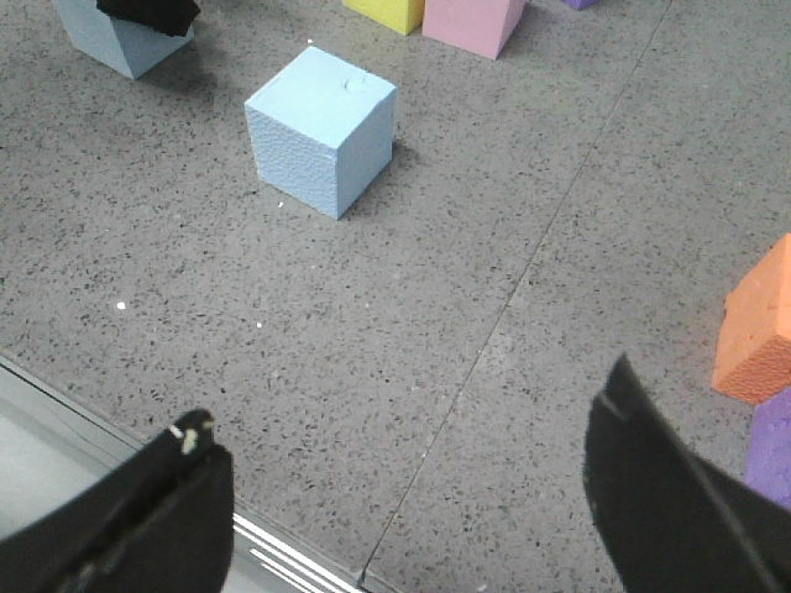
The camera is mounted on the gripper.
<question>need to line up on the purple cube located at (768,476), how much each way
Answer in a sentence.</question>
<answer>You point straight at the purple cube located at (768,476) after moving 6.4 inches to the right and 4.1 inches down.</answer>
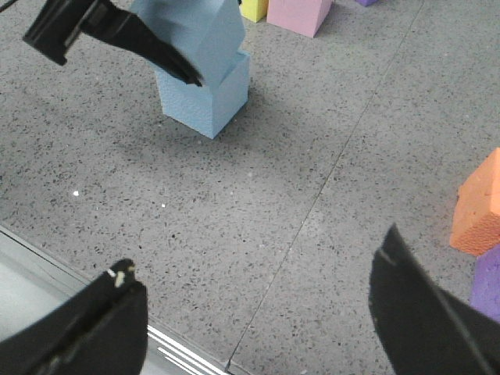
<question>need to line up on the purple cube located at (485,296), how much each way
Answer in a sentence.</question>
<answer>You point straight at the purple cube located at (485,296) after moving 6.4 inches to the right and 4.0 inches down.</answer>
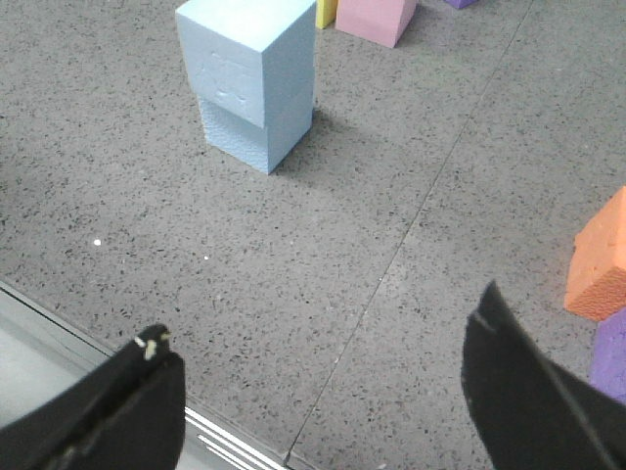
<question>need to line up on the purple cube located at (607,376), how much each way
Answer in a sentence.</question>
<answer>You point straight at the purple cube located at (607,376) after moving 6.4 inches to the right and 4.1 inches down.</answer>
